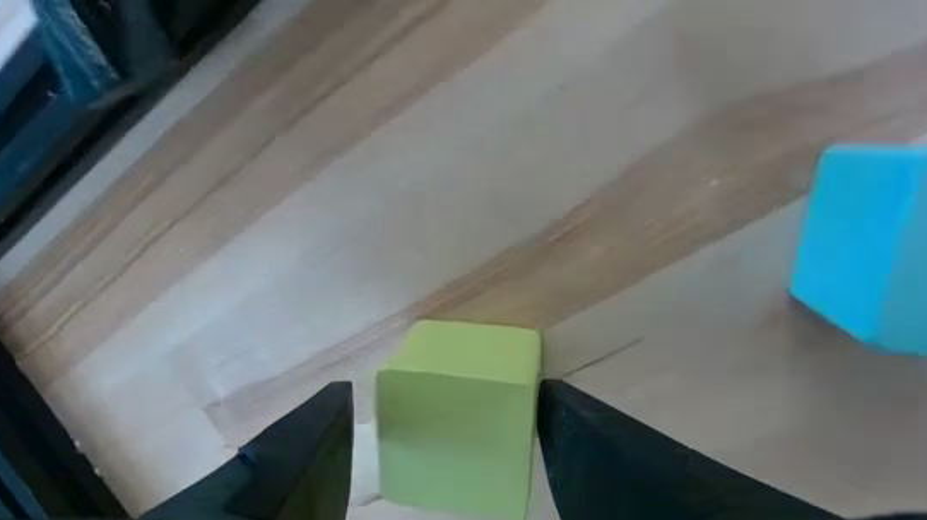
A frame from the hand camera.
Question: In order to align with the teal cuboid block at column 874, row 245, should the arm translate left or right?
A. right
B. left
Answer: A.

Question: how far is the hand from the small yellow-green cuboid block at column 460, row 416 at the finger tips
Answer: 0.6 cm

